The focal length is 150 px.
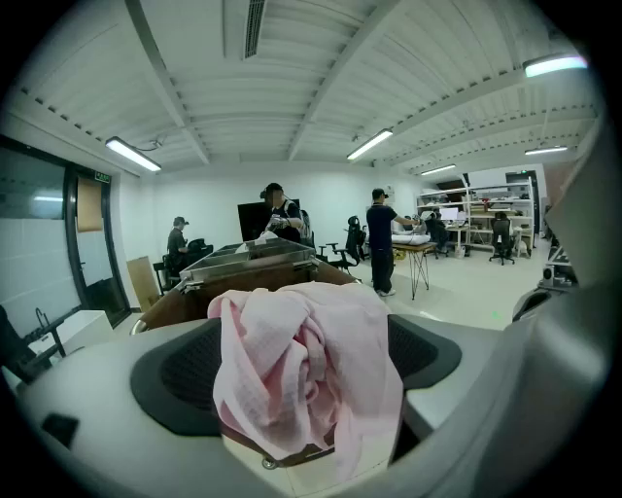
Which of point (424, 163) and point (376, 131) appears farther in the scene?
point (424, 163)

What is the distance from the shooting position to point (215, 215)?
2895 mm

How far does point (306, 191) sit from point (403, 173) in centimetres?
408.9

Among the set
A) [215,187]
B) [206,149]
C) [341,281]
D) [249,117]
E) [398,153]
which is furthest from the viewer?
[398,153]

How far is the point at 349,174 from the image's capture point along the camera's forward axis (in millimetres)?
3861

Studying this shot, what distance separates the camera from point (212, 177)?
9.037 feet

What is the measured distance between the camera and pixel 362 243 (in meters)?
2.502

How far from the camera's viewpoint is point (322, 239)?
3.779 m

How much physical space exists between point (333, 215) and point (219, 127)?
315.6 cm

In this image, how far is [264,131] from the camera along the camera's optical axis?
227.1cm

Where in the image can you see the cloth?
[301,360]

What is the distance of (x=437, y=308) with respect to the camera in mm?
1501

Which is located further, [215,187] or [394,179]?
[394,179]

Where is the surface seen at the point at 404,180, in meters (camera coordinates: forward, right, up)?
(4.692, 3.654, 2.476)

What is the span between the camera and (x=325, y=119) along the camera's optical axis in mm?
2090

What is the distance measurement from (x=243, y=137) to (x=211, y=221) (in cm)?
186.5

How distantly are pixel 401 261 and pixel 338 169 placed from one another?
118.65 inches

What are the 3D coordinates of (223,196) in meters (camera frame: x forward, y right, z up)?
(2.901, -1.877, 1.084)
